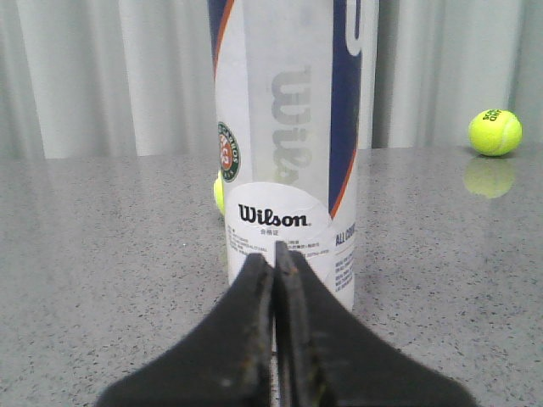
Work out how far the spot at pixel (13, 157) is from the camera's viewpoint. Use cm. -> 67.8 cm.
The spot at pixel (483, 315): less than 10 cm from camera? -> No.
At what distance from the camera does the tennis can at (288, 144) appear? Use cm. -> 18.9 cm.
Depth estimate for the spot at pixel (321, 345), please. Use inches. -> 2.7 in.
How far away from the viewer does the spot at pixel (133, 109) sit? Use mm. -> 634 mm.
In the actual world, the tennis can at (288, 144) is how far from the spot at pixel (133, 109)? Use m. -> 0.505 m.
